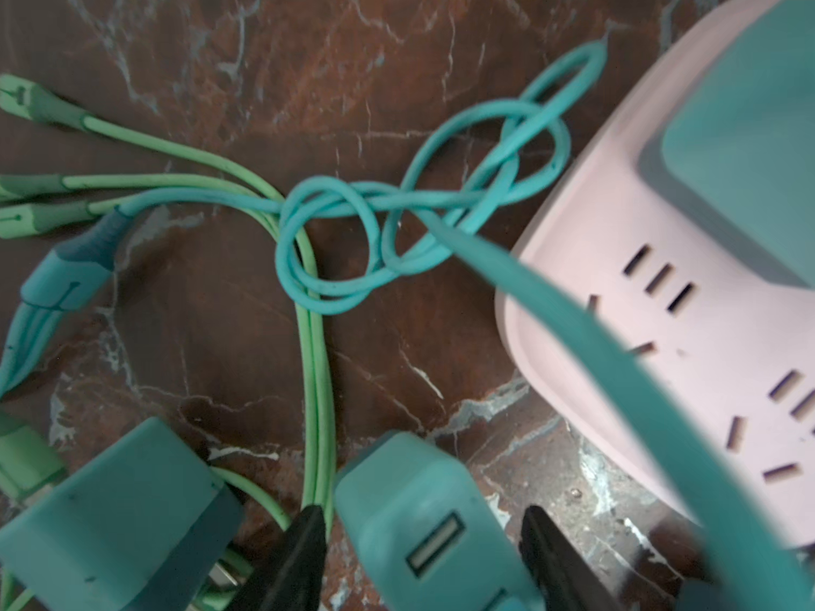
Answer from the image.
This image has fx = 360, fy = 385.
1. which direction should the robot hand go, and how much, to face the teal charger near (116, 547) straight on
7.8 cm left, 0.2 cm down
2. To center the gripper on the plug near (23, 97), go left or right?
left
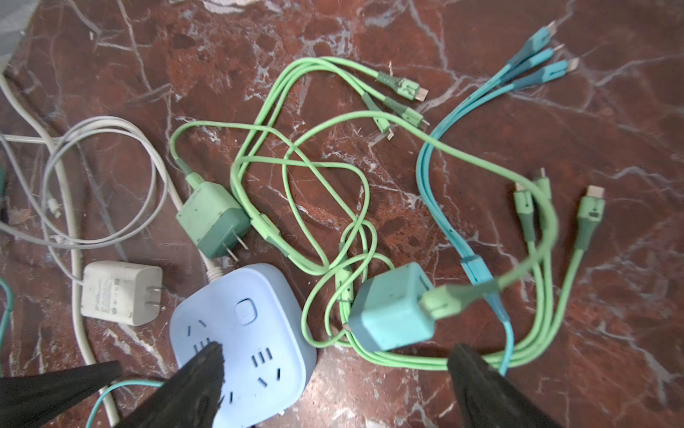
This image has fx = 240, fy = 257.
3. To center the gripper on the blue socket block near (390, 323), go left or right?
right
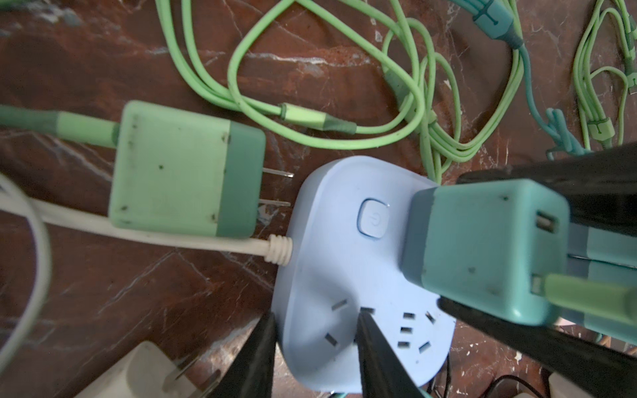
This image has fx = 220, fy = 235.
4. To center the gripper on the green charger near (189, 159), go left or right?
left
